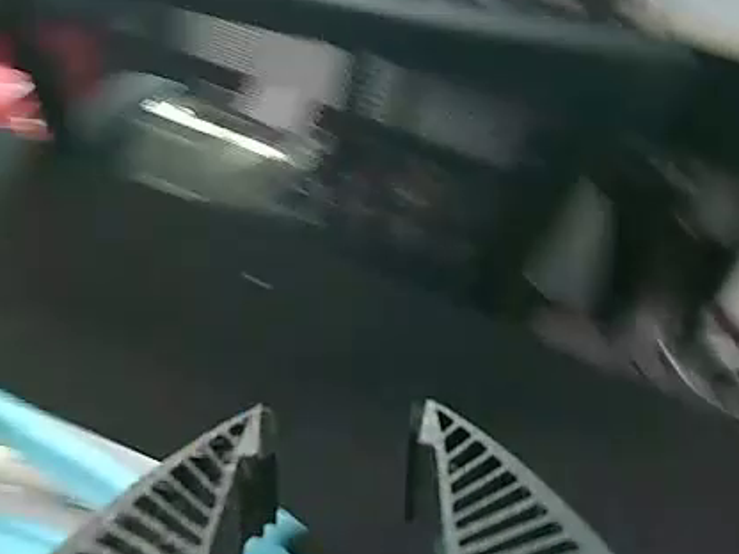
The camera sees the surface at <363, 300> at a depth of 19.8 inches.
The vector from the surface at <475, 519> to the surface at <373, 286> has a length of 16.4 inches.
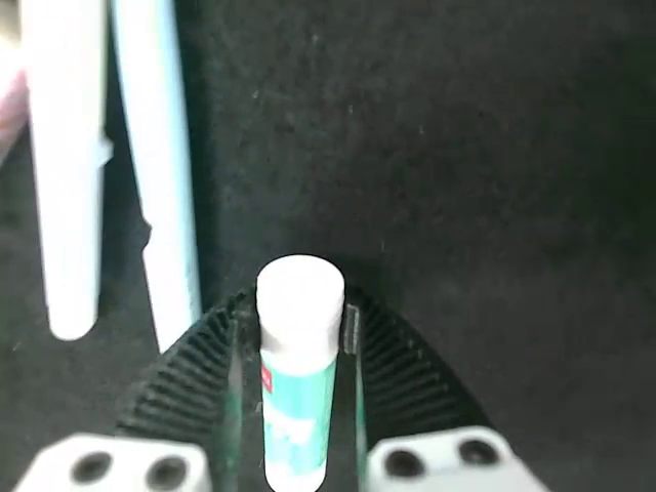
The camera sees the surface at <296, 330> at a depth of 4.4 inches.
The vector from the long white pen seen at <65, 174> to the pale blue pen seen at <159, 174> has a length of 0.9 inches.
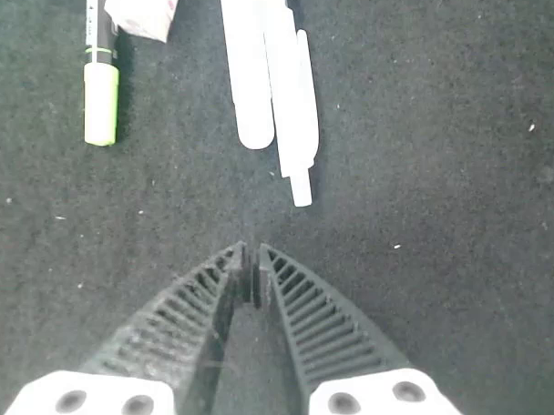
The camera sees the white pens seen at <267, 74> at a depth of 5.6 inches.
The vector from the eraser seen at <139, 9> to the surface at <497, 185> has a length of 5.2 inches.
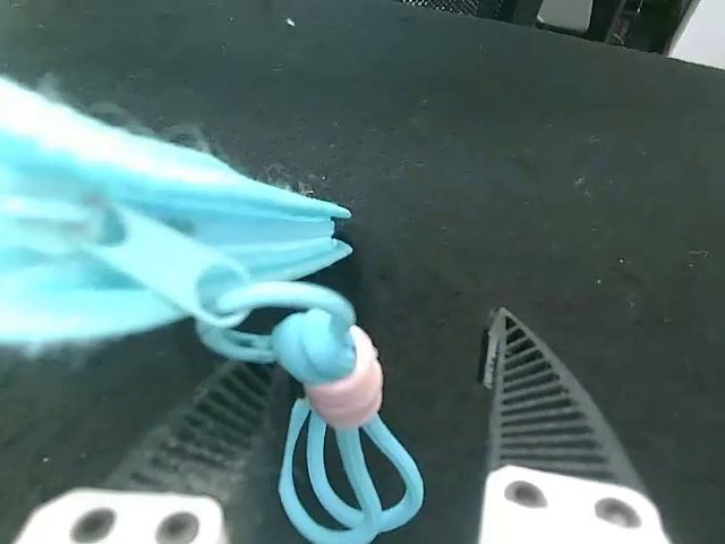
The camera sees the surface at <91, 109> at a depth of 12.8 inches.
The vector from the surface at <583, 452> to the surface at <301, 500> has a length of 4.4 inches.
